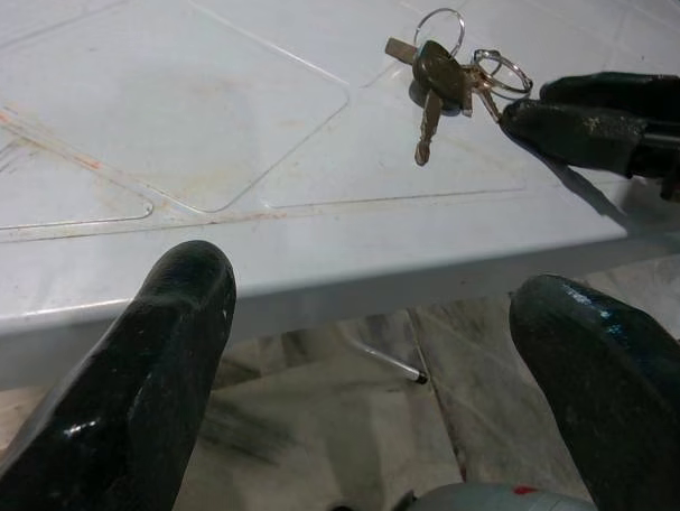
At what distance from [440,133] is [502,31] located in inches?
5.77

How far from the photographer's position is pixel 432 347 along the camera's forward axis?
3.315ft

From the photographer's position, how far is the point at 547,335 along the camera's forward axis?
3.45 inches

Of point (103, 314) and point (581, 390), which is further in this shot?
point (103, 314)

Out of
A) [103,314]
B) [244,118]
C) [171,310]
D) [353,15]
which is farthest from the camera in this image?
[353,15]

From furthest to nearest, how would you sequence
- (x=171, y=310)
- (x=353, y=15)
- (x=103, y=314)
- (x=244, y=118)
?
(x=353, y=15) > (x=244, y=118) > (x=103, y=314) > (x=171, y=310)

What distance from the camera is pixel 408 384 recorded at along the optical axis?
3.077 feet

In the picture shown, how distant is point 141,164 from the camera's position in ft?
0.53

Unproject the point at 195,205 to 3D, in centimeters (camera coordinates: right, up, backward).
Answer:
(-5.0, 1.7, -15.8)

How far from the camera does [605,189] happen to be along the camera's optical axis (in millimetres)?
238

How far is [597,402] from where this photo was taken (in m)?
0.07

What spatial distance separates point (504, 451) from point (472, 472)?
90mm

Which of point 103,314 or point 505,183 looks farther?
point 505,183

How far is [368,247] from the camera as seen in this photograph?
0.558ft

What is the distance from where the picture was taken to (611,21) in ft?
1.32

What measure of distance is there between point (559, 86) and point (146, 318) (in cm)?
27.9

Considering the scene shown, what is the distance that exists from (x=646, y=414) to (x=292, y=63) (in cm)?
21.4

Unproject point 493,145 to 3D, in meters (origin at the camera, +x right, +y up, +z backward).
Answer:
(0.079, 0.057, -0.234)

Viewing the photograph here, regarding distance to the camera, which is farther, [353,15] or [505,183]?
[353,15]

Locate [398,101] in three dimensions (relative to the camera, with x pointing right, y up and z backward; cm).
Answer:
(3.0, 7.8, -23.2)

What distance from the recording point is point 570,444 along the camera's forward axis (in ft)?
0.27
